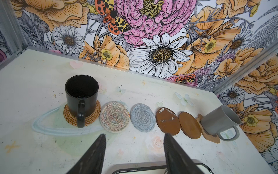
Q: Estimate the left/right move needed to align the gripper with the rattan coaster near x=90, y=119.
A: Left 13.9 cm.
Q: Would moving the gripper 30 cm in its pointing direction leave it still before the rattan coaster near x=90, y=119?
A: Nope.
